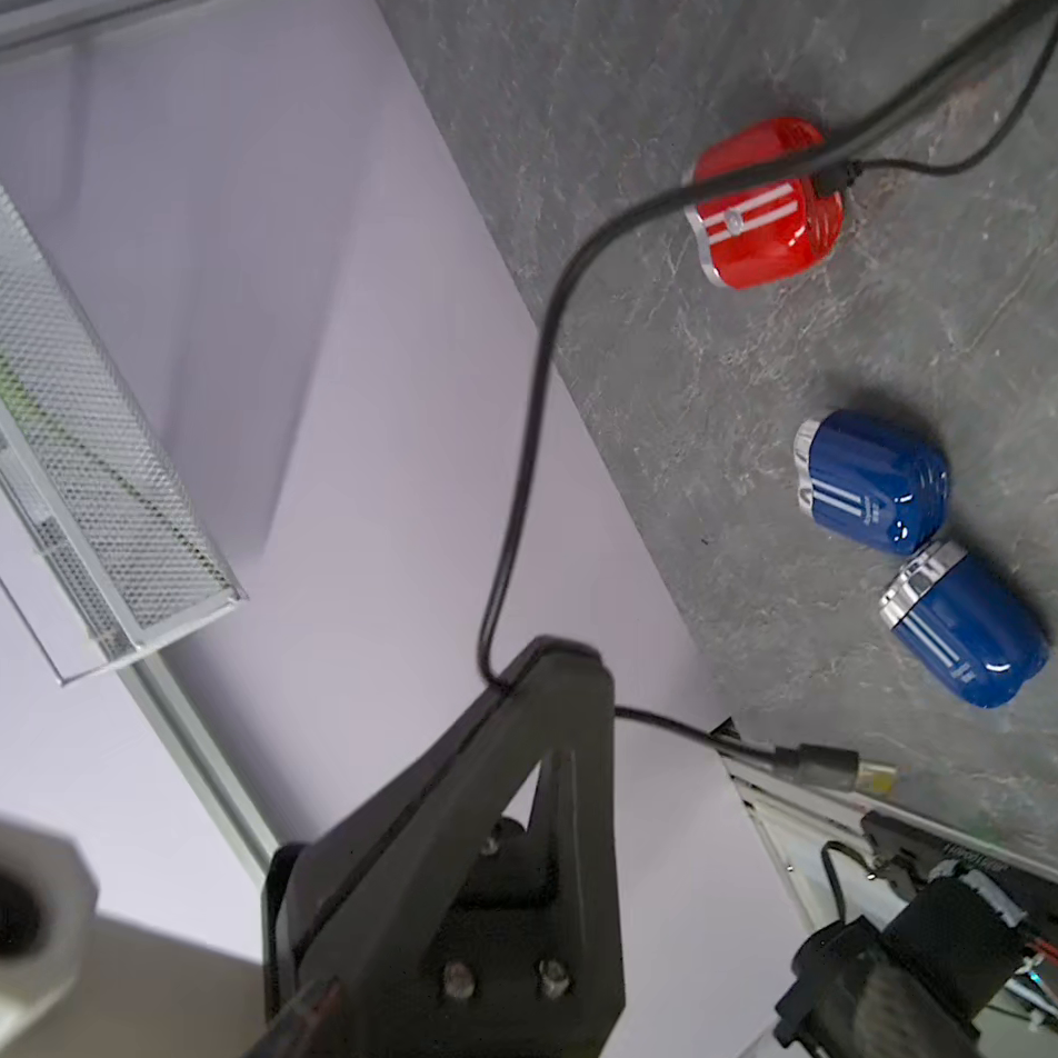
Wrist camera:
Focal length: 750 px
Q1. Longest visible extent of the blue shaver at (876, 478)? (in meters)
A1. 0.072 m

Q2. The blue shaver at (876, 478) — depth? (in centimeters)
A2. 32.4 cm

